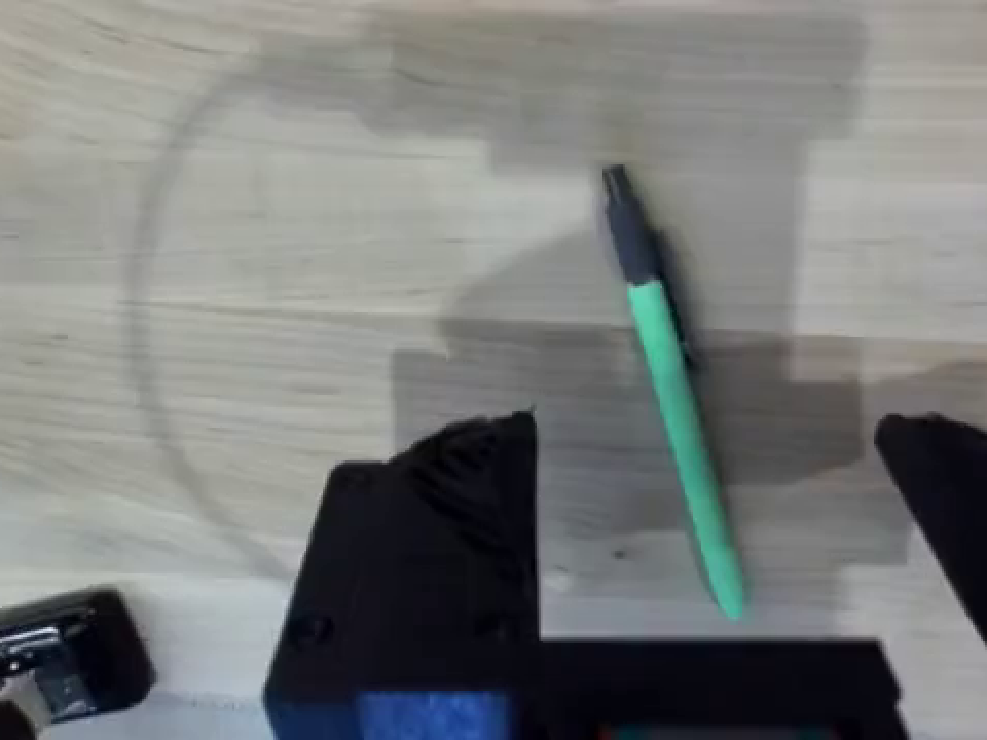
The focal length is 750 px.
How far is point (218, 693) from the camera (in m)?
0.264
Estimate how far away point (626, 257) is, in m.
0.212
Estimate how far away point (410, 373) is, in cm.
23.1
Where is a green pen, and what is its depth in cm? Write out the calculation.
Position in the image: (661, 331)
Endpoints: (616, 165), (738, 617)
Apparent size = sqrt((738 - 616)^2 + (617 - 165)^2) = 468 px
Actual size: about 14.7 cm
Depth = focal length * actual size / apparent size = 750 * 14.7 / 468 = 23.6 cm
